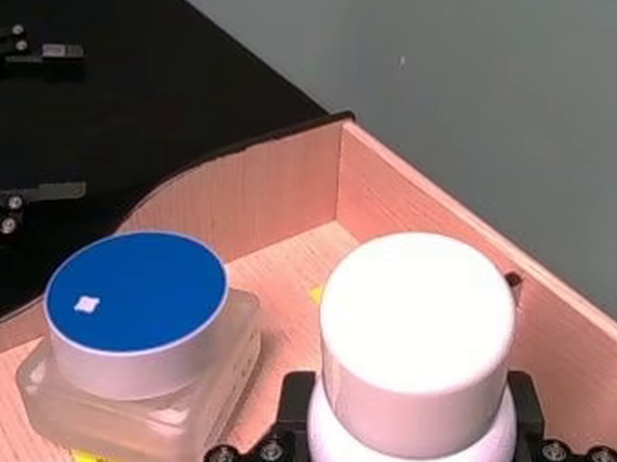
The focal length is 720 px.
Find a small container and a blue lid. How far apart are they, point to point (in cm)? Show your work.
Small container: at (137, 373), depth: about 19.9 cm
Blue lid: at (133, 291), depth: about 21.4 cm
Gap across the image: about 2.1 cm
Depth gap = 21.4 - 19.9 = 1.5 cm
Straight-line distance = sqrt(gap across the image^2 + depth gap^2) = sqrt(2.1^2 + 1.5^2) = 2.6 cm
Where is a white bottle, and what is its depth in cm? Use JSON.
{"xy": [412, 413], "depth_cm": 11.6}
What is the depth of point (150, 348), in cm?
19.7
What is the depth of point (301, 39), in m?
0.60
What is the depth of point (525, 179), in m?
0.44
